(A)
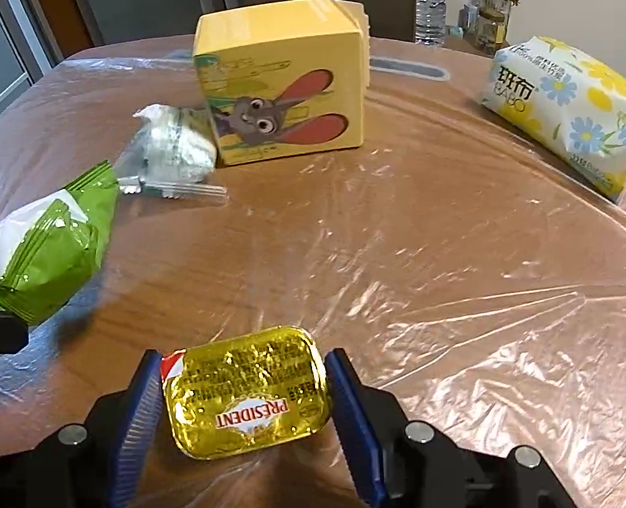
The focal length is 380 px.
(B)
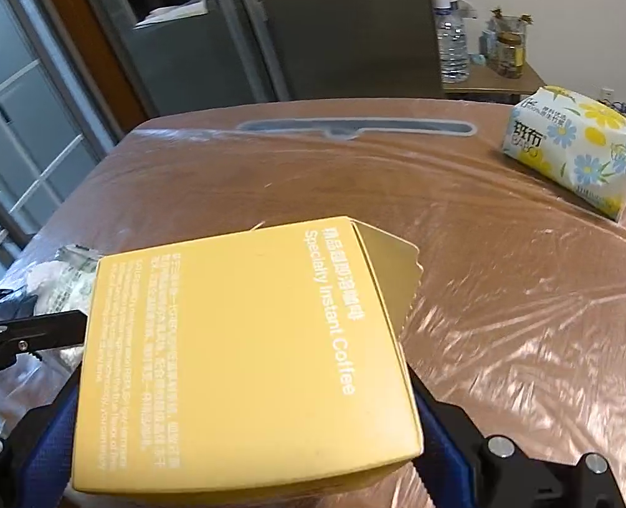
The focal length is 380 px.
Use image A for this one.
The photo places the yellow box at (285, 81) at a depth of 17.9 cm.
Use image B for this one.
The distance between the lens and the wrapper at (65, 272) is 17.7 cm.
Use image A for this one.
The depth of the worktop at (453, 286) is 16.6 cm.
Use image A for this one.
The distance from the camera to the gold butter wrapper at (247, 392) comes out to 10.7 cm.
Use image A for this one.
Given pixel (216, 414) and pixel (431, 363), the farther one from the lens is pixel (431, 363).
